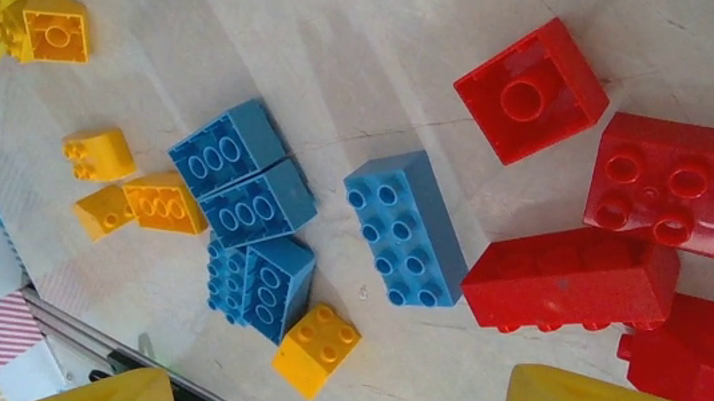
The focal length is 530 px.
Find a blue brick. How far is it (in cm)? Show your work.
Pixel: (393, 193)
Edges: (381, 160), (433, 304)
Span in pixels = √((433 - 381)² + (304 - 160)²) = 153 px
Real span ≈ 6.4 cm
Depth = focal length · real span / span in pixels = 530 · 6.4 / 153 = 22.2 cm
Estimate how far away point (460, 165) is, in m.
0.21
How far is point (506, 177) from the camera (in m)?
0.20
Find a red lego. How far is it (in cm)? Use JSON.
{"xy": [592, 277], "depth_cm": 16.0}
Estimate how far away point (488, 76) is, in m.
0.16
